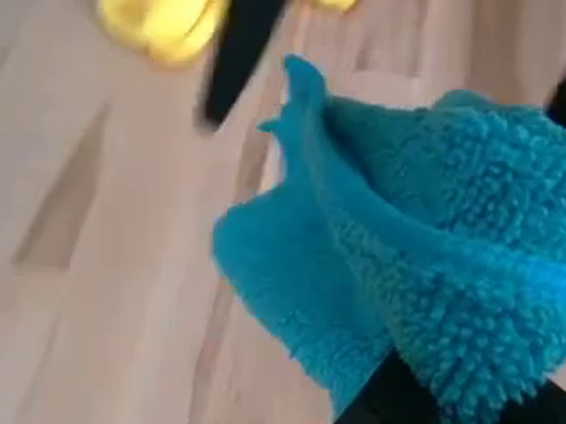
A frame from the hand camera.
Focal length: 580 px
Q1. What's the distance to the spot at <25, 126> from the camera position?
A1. 0.400 meters

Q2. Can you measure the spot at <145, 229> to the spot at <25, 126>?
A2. 0.107 meters

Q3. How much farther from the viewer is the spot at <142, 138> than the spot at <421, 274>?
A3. 0.308 meters

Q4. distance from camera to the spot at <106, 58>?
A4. 0.421 meters

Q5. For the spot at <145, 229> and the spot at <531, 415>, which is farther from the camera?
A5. the spot at <145, 229>

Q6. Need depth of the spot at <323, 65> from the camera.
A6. 0.410 meters

